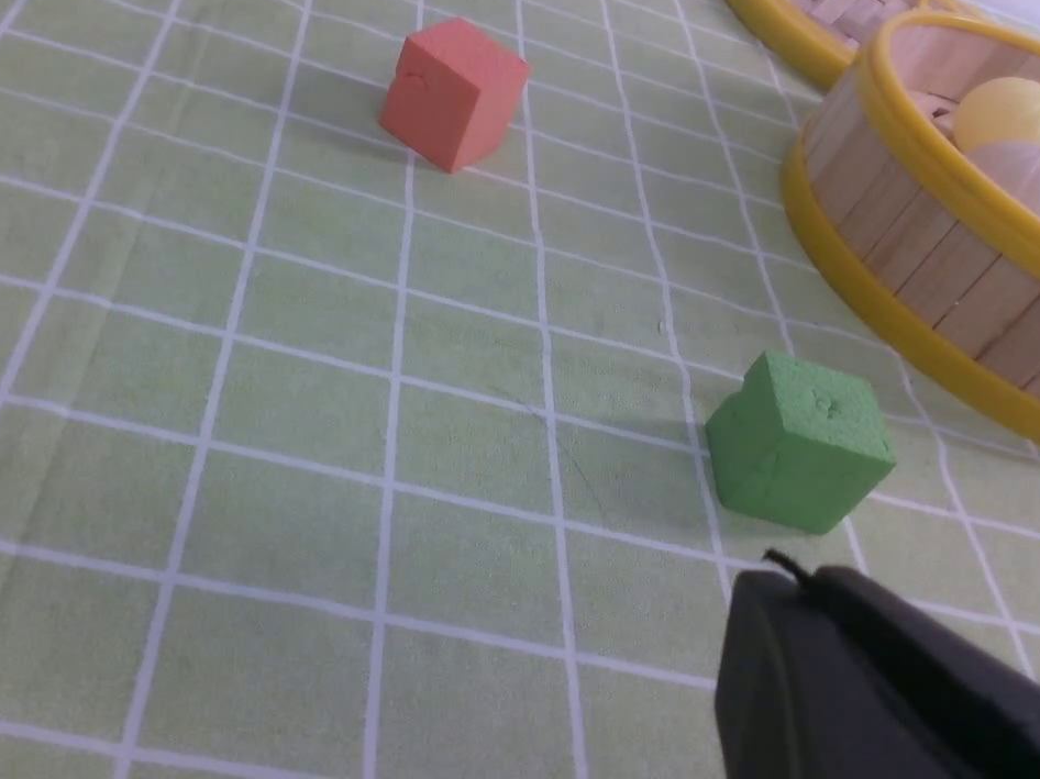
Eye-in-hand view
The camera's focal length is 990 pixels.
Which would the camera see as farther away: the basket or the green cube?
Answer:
the basket
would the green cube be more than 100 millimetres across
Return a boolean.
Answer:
false
